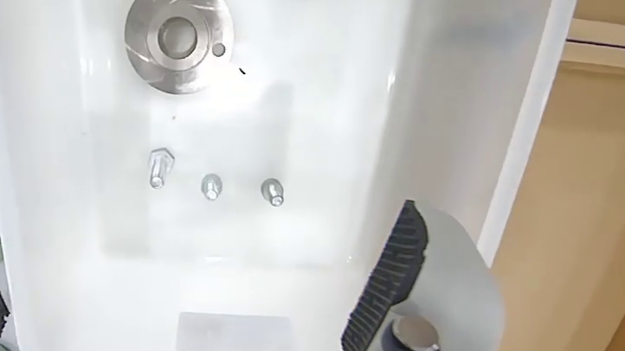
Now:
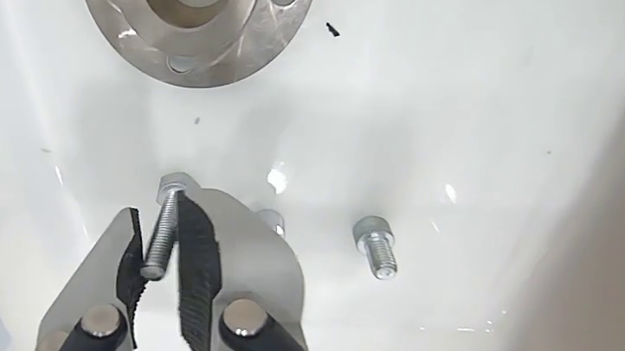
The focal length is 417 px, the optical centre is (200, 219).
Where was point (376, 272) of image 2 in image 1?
[272, 202]
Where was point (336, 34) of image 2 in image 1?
[244, 73]
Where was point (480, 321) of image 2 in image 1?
[345, 256]
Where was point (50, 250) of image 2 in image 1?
[69, 207]
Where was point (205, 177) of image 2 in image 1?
[176, 151]
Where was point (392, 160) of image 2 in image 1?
[278, 142]
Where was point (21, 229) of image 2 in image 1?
[53, 190]
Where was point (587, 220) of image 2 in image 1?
[386, 178]
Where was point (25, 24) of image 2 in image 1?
[87, 60]
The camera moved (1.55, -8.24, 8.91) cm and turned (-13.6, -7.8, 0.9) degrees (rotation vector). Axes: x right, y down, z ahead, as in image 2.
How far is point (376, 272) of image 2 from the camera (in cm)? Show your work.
Match in image 1: (272, 202)
Lens distortion: small
With the camera's turn undone = (272, 202) rotated by (13.6, 7.8, -0.9) degrees = (336, 96)
Disparity in y = 96 - 272 = -176 px
Pixels from centre = 96 - 219 = -123 px
Depth = (focal length · move down - pixels from centre · move ahead) / disparity = (417 · (-8.24) - (-123) · 8.91) / (-176) = (-3436.08 - (-1095.93)) / (-176) = -2340.15 / (-176) = 13.3 cm
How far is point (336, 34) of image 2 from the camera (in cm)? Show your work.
Match in image 1: (244, 73)
Lens distortion: small
With the camera's turn undone = (244, 73) rotated by (13.6, 7.8, -0.9) degrees = (309, -58)
Disparity in y = -58 - 34 = -92 px
Pixels from centre = -58 - 219 = -277 px
Depth = (focal length · move down - pixels from centre · move ahead) / disparity = (417 · (-8.24) - (-277) · 8.91) / (-92) = (-3436.08 - (-2468.07)) / (-92) = -968.01 / (-92) = 10.5 cm
